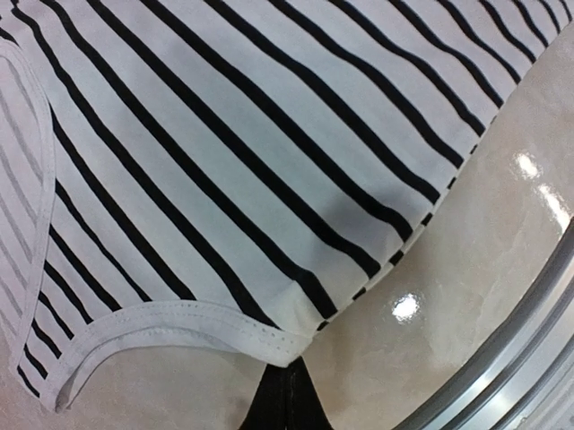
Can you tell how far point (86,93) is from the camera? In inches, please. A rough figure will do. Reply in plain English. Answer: The depth of point (86,93) is 5 in.
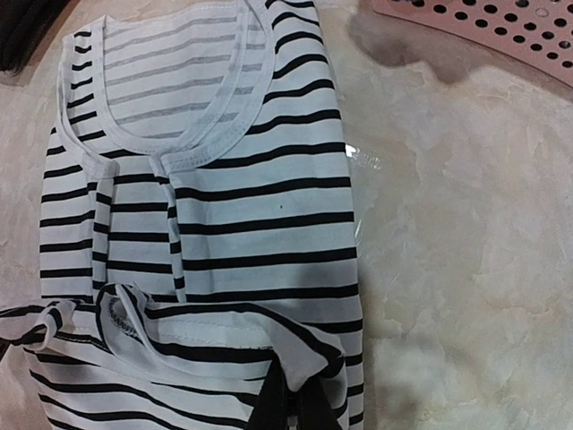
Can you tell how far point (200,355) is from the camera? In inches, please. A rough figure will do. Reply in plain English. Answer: The depth of point (200,355) is 5 in.
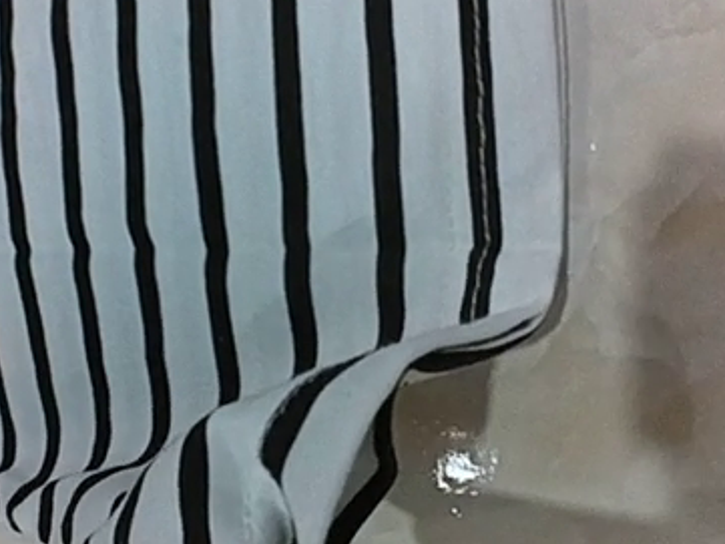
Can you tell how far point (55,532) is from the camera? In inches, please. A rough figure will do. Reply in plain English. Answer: The depth of point (55,532) is 7 in.
